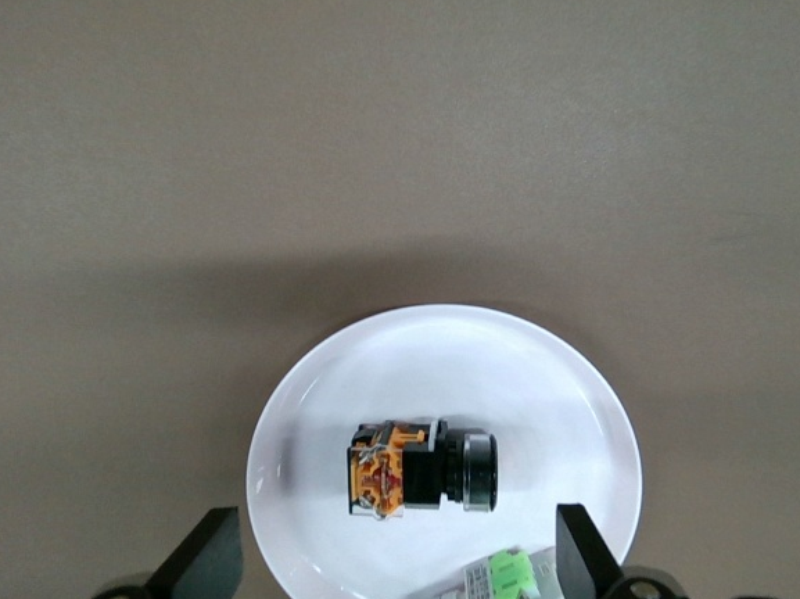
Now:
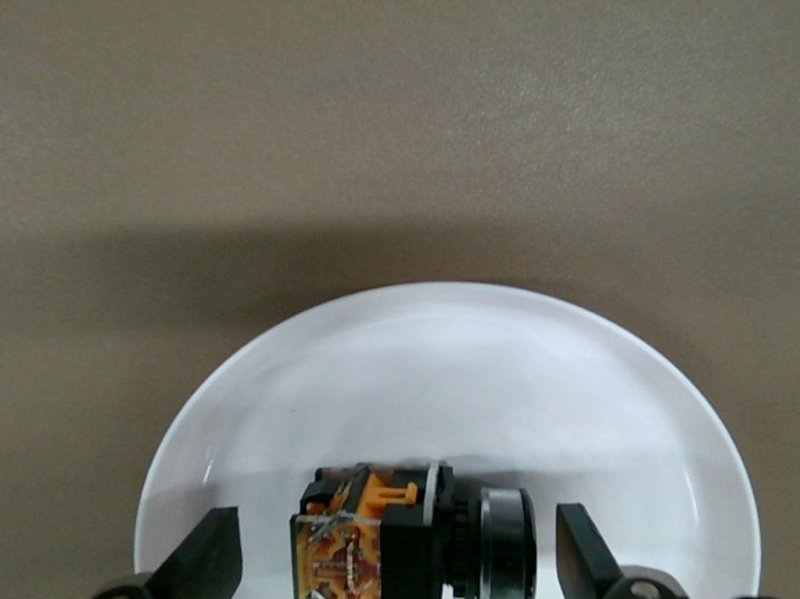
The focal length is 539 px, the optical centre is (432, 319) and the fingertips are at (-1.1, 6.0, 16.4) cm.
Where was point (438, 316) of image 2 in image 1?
[436, 325]
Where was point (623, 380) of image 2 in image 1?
[553, 365]
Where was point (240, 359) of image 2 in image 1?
[314, 353]
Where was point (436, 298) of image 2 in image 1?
[435, 314]
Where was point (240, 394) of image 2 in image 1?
[310, 376]
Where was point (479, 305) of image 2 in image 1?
[462, 318]
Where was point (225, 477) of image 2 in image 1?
[301, 430]
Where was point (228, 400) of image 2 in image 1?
[303, 380]
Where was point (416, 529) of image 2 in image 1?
[424, 454]
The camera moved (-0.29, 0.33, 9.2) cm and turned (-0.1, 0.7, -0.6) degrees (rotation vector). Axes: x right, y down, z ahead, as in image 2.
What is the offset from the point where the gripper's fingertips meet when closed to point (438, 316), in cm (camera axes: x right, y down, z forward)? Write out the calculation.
In image 1: (436, 325)
Lens distortion: small
Corrected for the turn = (436, 325) rotated by (0.1, -0.7, 0.6) degrees = (429, 324)
Disparity in x = 429 - 438 = -9 px, too small to triangulate
Estimated depth: about 15.3 cm
Right of the camera = (x - centre x) * depth / focal length = (438 - 432) * 15.3 / 539 = 0.2 cm
Down from the camera = (y - centre y) * depth / focal length = (316 - 319) * 15.3 / 539 = -0.1 cm
Offset = (right, down, depth) - fingertips = (0.2, -0.1, 15.3) - (-1.1, 6.0, 16.4) = (1.3, -6.1, -1.1) cm
Would closing now pinch that exact spot? no
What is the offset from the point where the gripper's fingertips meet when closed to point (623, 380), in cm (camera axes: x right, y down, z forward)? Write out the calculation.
In image 1: (553, 365)
Lens distortion: small
Corrected for the turn = (553, 365) rotated by (0.1, -0.7, 0.6) degrees = (546, 365)
Disparity in x = 546 - 623 = -77 px
Pixels from centre = 546 - 432 = 114 px
Depth = (focal length * move right - pixels from centre * move ahead) / disparity = (539 * (-0.29) - 114 * 9.2) / (-77) = (-156.31 - 1048.8) / (-77) = -1205.11 / (-77) = 15.7 cm
Right of the camera = (x - centre x) * depth / focal length = (623 - 432) * 15.7 / 539 = 5.6 cm
Down from the camera = (y - centre y) * depth / focal length = (380 - 319) * 15.7 / 539 = 1.8 cm
Offset = (right, down, depth) - fingertips = (5.6, 1.8, 15.7) - (-1.1, 6.0, 16.4) = (6.7, -4.2, -0.7) cm
Would closing now pinch that exact spot? no
